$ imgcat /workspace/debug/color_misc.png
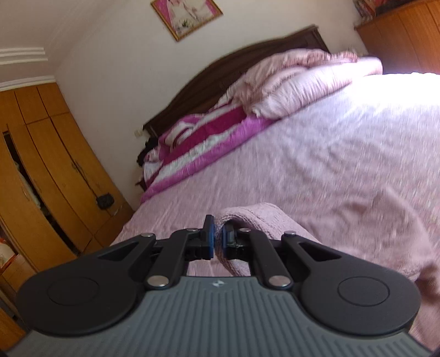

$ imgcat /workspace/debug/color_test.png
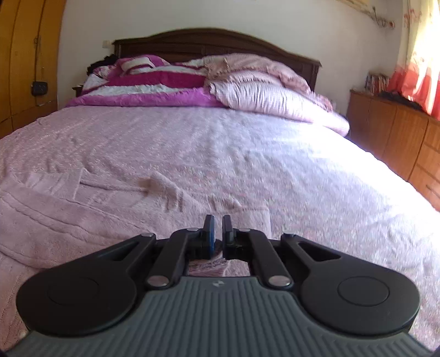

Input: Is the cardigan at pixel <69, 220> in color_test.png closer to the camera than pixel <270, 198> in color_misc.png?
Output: yes
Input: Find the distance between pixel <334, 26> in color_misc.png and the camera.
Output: approx. 1.5 m
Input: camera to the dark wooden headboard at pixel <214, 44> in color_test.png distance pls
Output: approx. 1.7 m
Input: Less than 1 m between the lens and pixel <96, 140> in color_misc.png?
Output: no
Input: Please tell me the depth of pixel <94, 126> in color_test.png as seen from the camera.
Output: approx. 0.7 m
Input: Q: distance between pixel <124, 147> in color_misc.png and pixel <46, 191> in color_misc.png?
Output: approx. 1.1 m
